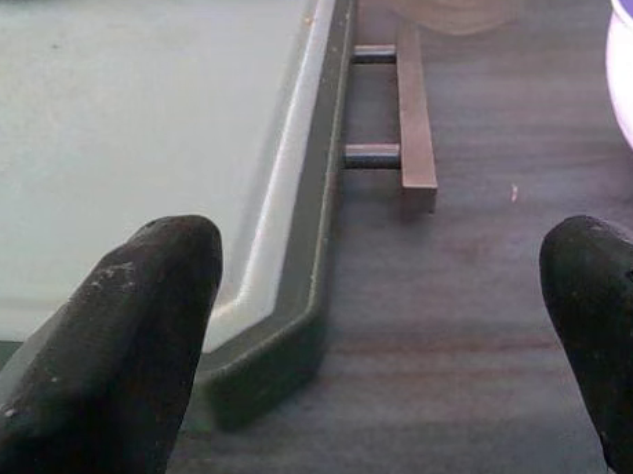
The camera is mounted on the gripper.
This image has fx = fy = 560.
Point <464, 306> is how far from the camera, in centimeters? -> Approximately 15.4 centimeters.
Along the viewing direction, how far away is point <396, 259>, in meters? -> Approximately 0.169 meters.
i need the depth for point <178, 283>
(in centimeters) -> Approximately 8.2 centimeters.
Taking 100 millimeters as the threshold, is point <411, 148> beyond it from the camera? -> Yes.
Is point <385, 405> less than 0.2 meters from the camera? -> Yes.
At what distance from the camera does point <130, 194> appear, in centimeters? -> Approximately 16.6 centimeters.
